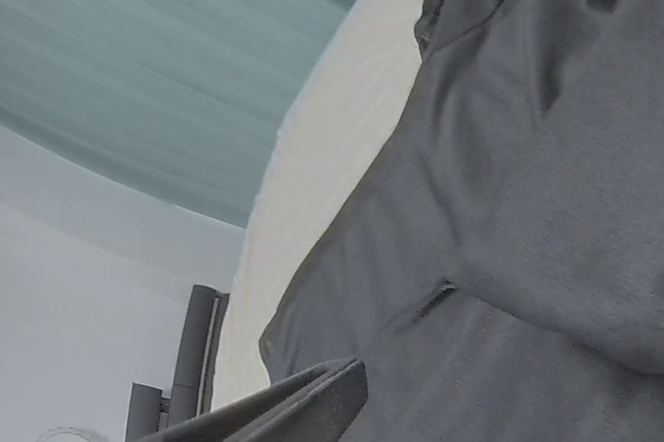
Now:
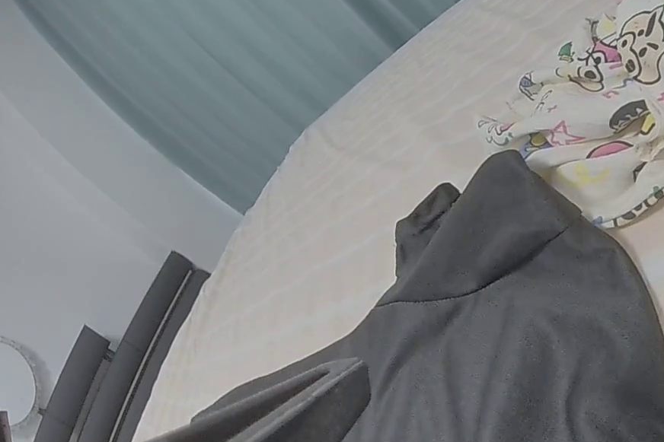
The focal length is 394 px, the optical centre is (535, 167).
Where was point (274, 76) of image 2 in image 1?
[243, 79]
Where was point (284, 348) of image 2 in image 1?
[333, 213]
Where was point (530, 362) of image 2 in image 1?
out of view
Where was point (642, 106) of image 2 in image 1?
out of view
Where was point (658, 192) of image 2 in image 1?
out of view
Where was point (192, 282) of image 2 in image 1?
[222, 306]
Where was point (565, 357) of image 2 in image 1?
out of view
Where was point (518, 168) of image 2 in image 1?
out of view
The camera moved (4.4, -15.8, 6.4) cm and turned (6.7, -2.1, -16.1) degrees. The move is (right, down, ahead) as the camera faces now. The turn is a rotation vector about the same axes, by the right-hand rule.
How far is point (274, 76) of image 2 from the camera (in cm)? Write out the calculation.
Match in image 1: (243, 79)
Lens distortion: too large to triangulate
Depth by eye ≈ 158.3 cm
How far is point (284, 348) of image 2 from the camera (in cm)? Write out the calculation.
Match in image 1: (333, 213)
Lens distortion: too large to triangulate
Depth by eye ≈ 35.8 cm
